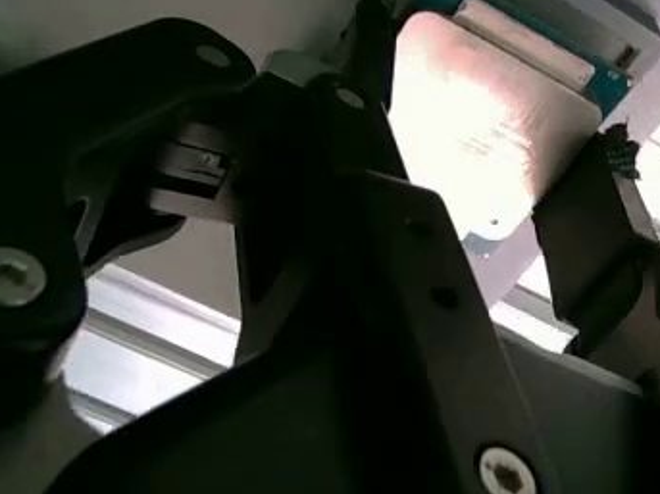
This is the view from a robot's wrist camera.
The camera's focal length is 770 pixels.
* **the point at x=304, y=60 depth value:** 12.4cm
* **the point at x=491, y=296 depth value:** 20.8cm
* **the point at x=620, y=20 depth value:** 14.3cm
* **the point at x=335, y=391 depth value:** 7.6cm
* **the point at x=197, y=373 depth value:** 25.8cm
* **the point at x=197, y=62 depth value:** 10.4cm
